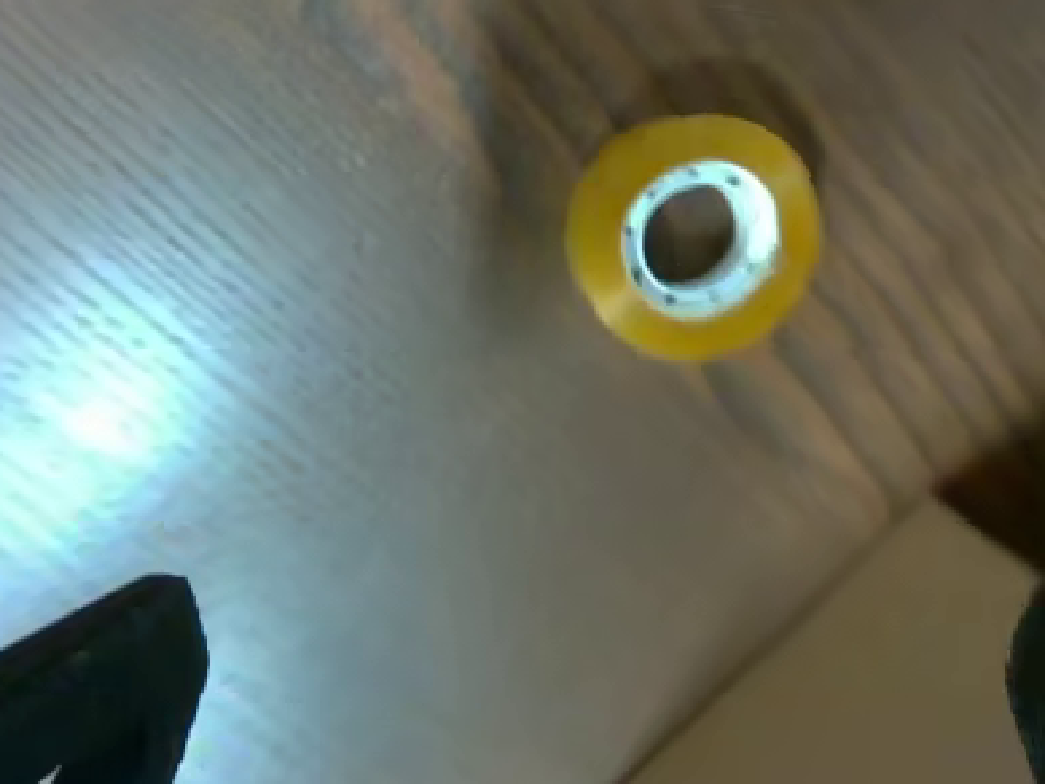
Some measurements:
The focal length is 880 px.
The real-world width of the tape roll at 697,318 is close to 57 millimeters.
